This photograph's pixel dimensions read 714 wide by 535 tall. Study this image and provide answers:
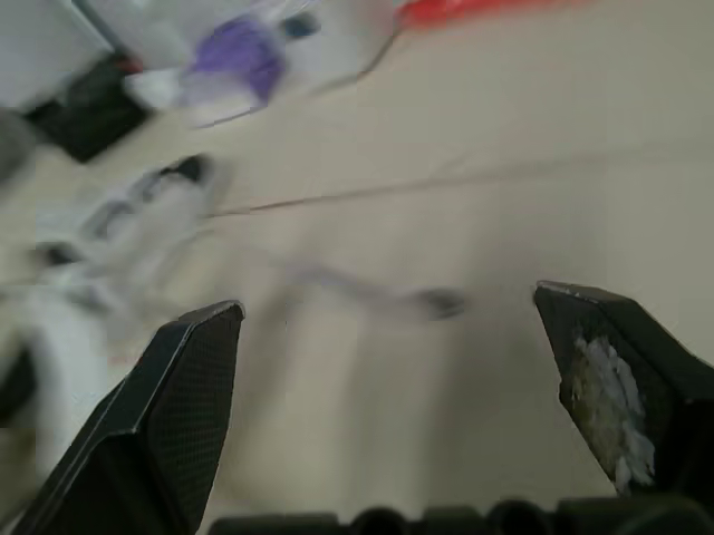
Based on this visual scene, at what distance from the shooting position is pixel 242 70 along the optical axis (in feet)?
1.503

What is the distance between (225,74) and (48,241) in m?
0.245

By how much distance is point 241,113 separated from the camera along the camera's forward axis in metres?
0.458

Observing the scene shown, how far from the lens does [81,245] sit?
339 millimetres

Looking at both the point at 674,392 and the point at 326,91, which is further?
the point at 326,91

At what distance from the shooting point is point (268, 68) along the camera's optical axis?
470 millimetres

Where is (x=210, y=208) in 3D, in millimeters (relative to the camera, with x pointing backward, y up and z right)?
(-361, 51, -124)

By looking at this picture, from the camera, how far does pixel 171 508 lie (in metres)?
0.063

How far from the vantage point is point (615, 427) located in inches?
2.76

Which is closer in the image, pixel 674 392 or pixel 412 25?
pixel 674 392

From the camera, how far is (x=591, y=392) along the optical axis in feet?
0.251

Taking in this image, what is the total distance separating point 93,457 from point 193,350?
2.2 centimetres

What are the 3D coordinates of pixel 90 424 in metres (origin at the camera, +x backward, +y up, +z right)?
(-0.060, -0.021, -0.038)

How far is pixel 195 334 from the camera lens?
0.075 metres

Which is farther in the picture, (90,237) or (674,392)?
(90,237)

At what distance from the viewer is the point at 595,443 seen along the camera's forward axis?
0.076 meters

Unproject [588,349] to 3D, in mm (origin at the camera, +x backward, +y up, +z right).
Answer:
(-77, -14, 41)

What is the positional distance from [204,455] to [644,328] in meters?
0.075

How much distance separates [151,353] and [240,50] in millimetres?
468
